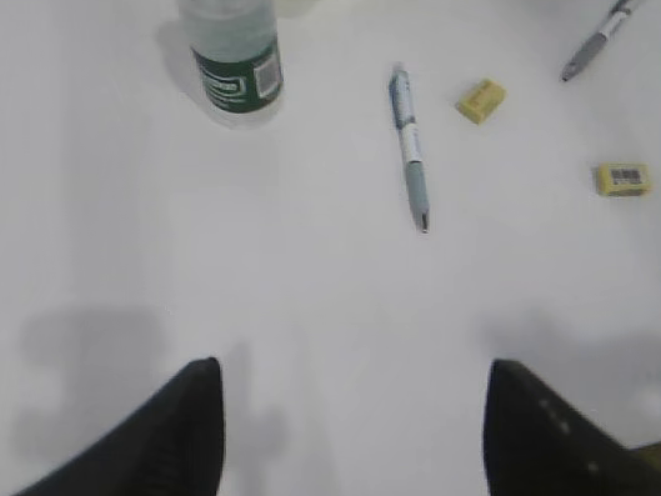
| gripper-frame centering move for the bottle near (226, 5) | 7.0 cm left; 7.0 cm up. |
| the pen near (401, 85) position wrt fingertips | 4.3 cm right; 1.4 cm up; 37.5 cm forward. |
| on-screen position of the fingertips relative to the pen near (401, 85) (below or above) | Below. |
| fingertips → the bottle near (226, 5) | 30.4 cm. |
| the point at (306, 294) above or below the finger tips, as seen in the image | Above. |
